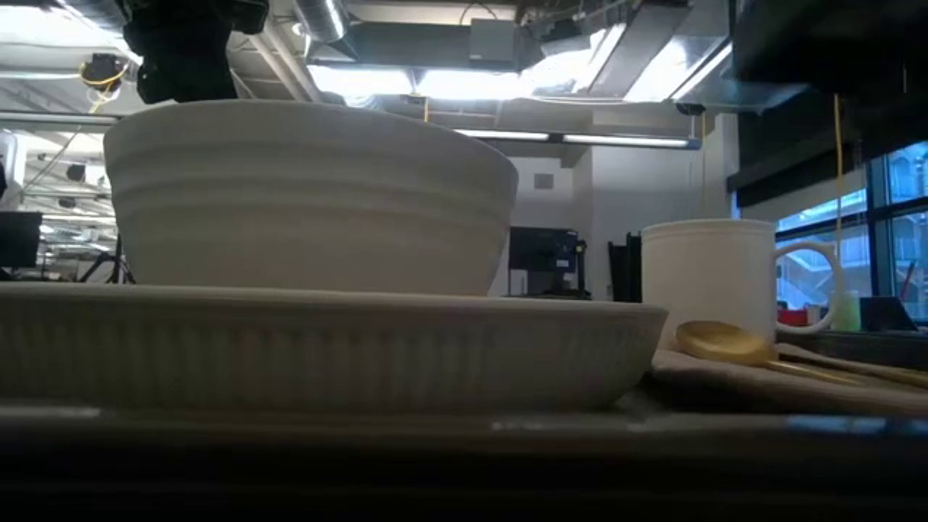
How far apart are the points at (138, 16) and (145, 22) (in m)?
0.018
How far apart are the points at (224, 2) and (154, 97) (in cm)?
11.7
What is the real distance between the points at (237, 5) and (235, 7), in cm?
0.4
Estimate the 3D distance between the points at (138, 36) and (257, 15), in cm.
9.4
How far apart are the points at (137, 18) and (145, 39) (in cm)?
3.2
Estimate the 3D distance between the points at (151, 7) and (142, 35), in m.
0.034
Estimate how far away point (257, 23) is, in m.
0.423
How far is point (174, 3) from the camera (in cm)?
33.9
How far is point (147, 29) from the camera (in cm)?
37.0
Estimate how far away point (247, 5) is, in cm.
39.6
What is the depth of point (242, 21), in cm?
41.5
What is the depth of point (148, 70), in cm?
40.8
